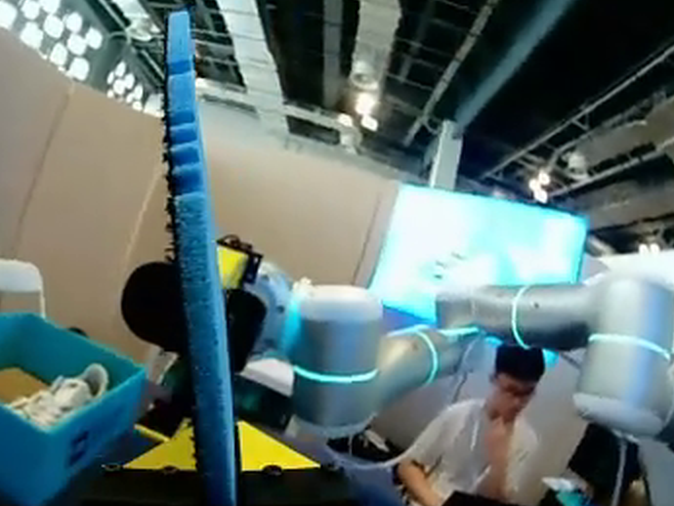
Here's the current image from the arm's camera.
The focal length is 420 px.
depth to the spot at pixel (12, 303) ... 6.4 ft.
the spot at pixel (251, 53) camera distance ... 20.2 ft.
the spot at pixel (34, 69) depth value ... 5.3 ft.
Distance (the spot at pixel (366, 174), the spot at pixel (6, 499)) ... 7.9 ft.
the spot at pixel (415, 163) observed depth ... 25.5 ft.
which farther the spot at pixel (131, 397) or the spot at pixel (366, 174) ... The spot at pixel (366, 174).
